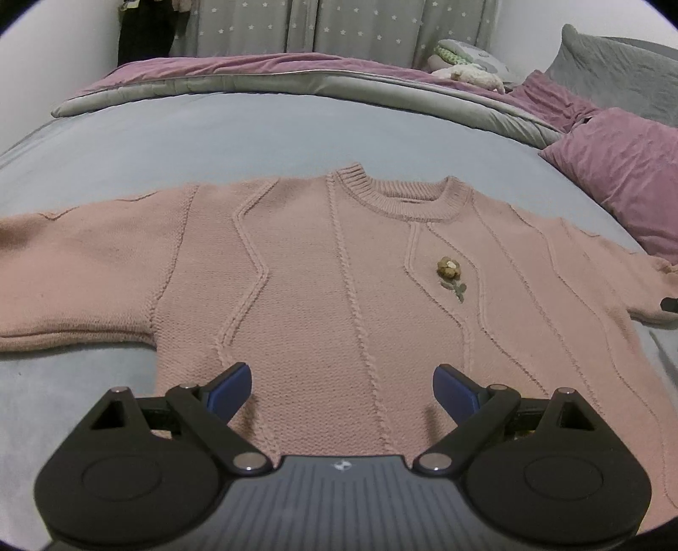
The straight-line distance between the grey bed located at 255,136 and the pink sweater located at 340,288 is 0.378 metres.
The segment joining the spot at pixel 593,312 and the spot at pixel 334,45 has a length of 2.272 metres.
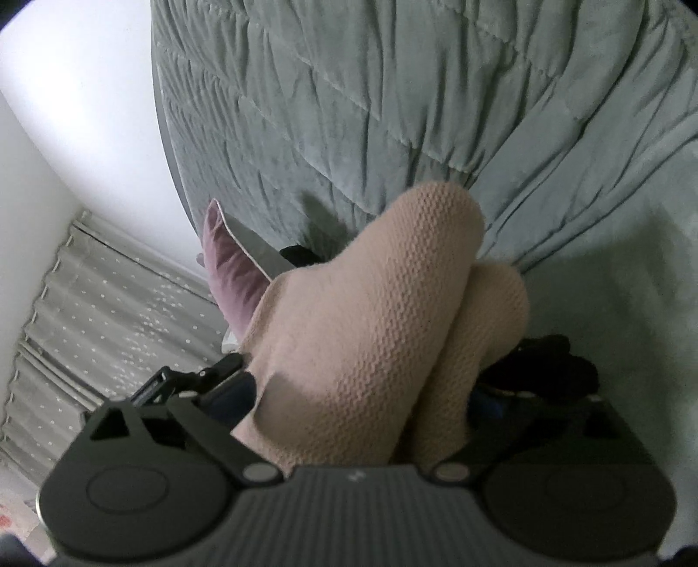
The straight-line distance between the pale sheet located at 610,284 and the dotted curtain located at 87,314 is 3.191 metres.
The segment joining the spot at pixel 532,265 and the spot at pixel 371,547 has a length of 0.291 metres.
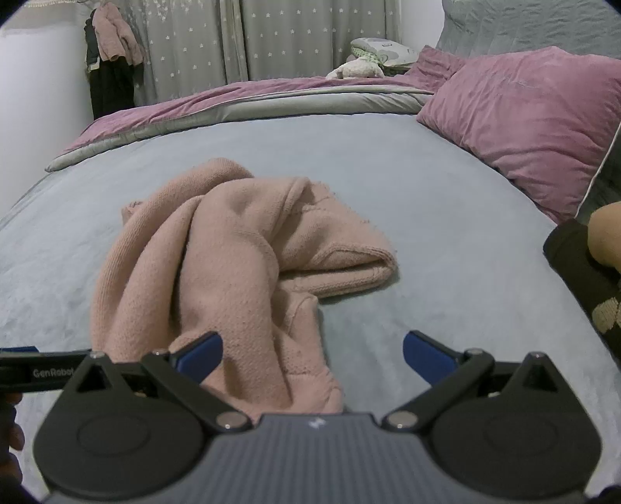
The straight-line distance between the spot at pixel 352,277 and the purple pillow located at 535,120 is 0.484 metres.
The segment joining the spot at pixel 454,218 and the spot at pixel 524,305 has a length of 0.179 metres.
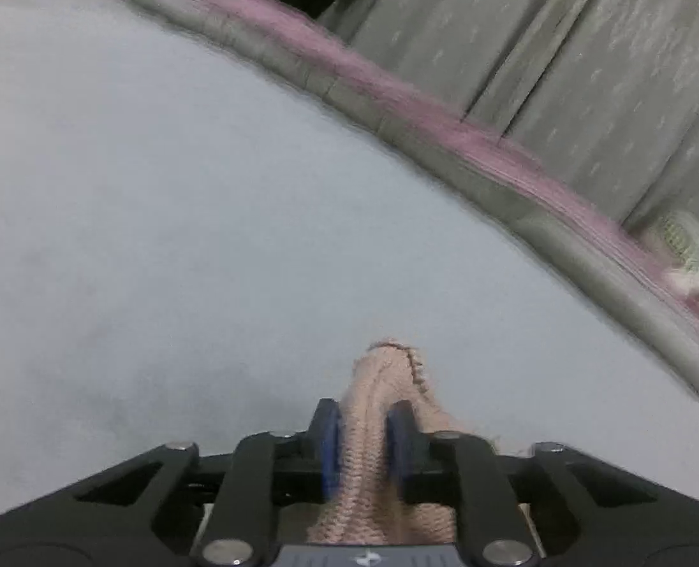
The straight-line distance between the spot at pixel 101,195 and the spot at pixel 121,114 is 0.162 metres.
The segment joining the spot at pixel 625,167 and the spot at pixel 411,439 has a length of 2.317 metres.
